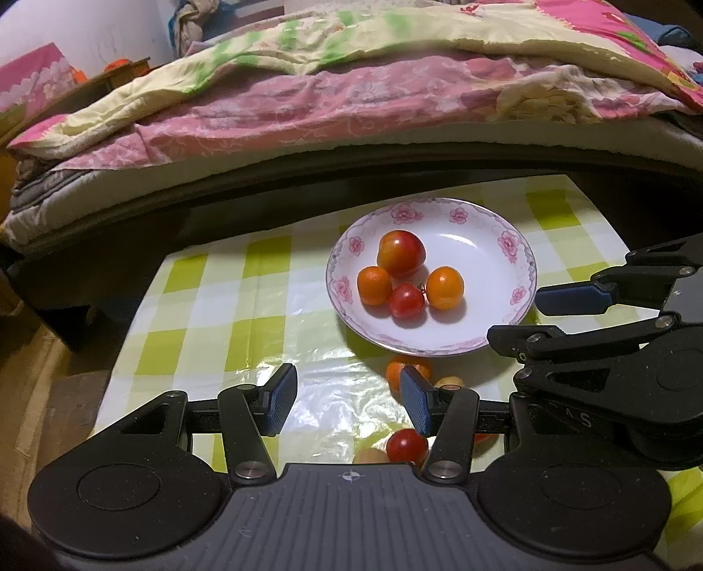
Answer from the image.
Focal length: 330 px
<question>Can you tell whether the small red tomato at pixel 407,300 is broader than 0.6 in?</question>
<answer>yes</answer>
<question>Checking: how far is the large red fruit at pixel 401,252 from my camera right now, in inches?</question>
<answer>10.9 in, roughly.</answer>
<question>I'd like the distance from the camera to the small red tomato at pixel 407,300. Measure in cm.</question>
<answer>It's roughly 25.8 cm from the lens.</answer>
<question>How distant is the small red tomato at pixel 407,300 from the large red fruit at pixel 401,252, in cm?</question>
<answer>It comes to 4.4 cm.</answer>
